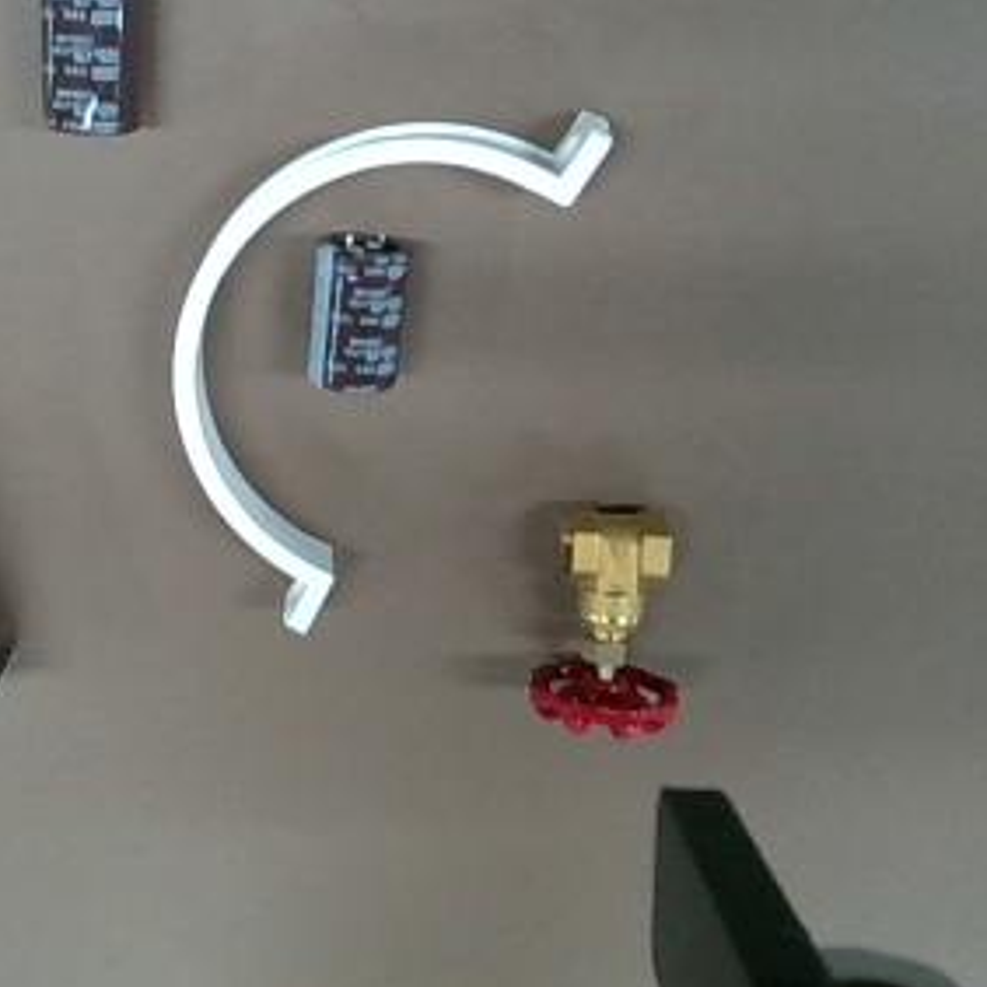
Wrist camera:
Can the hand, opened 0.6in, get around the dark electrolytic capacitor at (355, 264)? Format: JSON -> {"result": false}
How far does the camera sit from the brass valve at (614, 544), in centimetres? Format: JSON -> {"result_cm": 46.0}
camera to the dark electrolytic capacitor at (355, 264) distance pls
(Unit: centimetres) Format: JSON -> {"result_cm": 42.4}
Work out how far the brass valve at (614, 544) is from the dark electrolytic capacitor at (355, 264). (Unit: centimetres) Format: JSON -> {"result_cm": 13.3}
